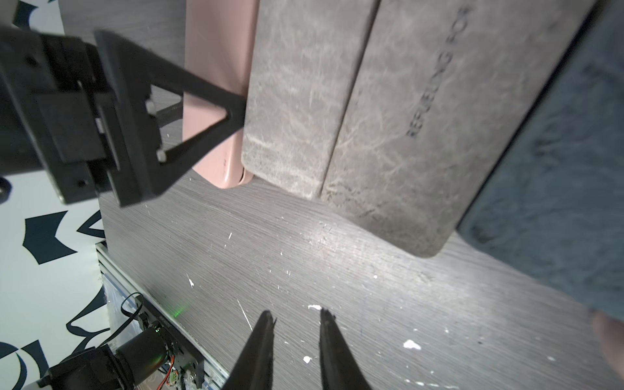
fingertip distance (the blue case near 556,202) - 103mm
